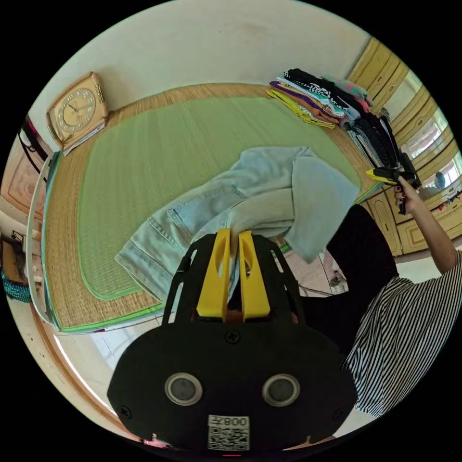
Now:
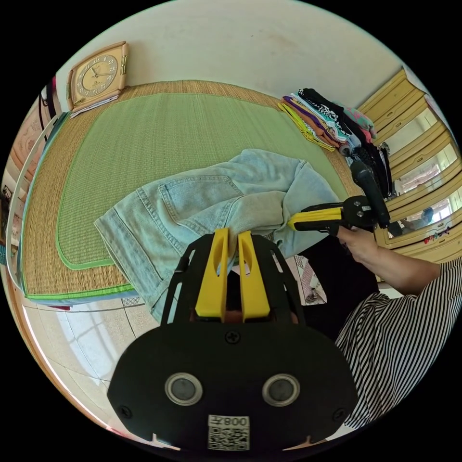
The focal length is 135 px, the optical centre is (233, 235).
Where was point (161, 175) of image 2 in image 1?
[168, 198]
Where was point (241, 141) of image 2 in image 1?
[238, 143]
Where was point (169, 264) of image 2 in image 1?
hidden
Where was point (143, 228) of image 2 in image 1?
[163, 253]
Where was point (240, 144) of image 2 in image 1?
[238, 146]
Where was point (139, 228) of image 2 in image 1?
[159, 254]
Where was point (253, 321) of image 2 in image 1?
on the gripper
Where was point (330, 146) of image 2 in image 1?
[330, 123]
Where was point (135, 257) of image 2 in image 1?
[163, 281]
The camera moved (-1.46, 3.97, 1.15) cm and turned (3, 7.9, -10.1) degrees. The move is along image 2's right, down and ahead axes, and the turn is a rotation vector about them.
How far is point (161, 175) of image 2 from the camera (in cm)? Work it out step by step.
Same point in image 1: (168, 198)
Lens distortion: too large to triangulate
Depth by eye ~ 30.9 cm
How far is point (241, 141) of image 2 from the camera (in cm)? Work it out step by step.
Same point in image 1: (238, 143)
Lens distortion: too large to triangulate
Depth by eye ~ 43.0 cm
